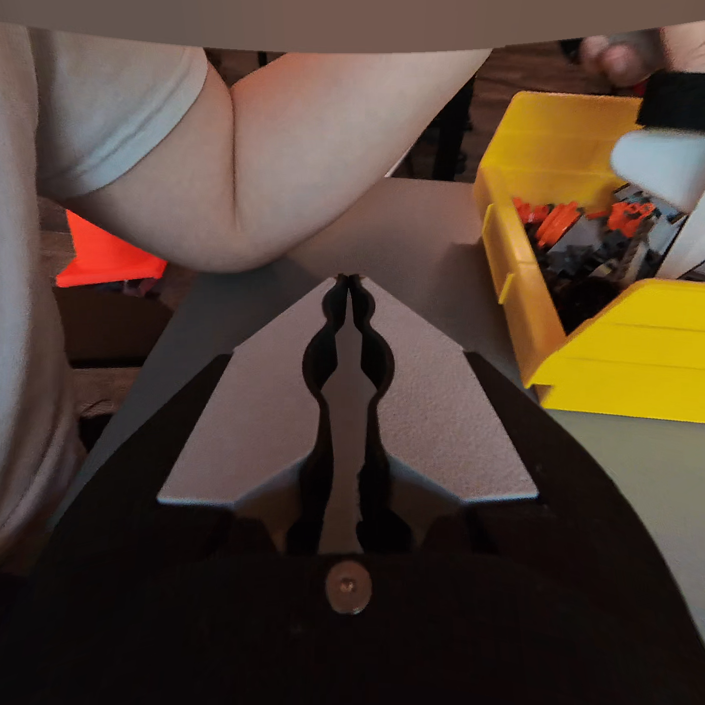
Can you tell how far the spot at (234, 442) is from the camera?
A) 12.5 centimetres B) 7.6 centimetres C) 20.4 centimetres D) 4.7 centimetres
B
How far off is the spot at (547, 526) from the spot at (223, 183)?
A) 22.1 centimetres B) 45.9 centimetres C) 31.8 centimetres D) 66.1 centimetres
A
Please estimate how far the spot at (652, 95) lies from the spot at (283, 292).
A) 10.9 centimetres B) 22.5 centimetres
B
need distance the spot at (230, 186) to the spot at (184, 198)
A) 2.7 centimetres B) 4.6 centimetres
A
